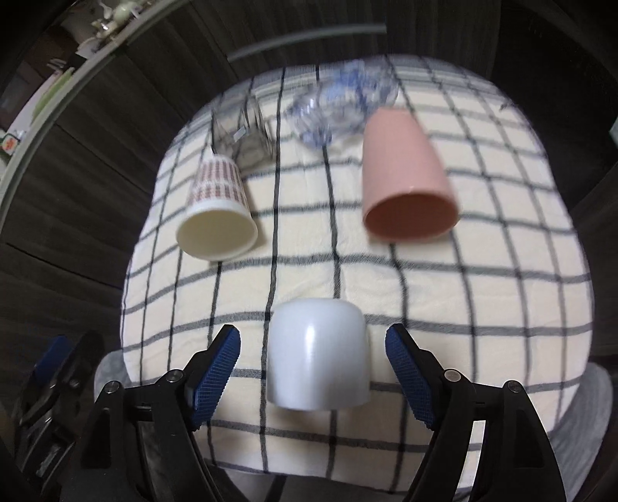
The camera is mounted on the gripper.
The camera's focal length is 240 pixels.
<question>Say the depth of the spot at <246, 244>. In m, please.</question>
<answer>About 0.220 metres.</answer>
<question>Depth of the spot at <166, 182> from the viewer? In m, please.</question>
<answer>About 0.307 metres.</answer>
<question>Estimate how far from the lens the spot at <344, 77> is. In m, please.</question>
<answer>About 0.185 metres.</answer>
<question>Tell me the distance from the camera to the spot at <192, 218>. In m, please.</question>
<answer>About 0.171 metres.</answer>
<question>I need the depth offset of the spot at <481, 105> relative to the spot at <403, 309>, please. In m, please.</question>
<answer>About 0.035 metres.</answer>
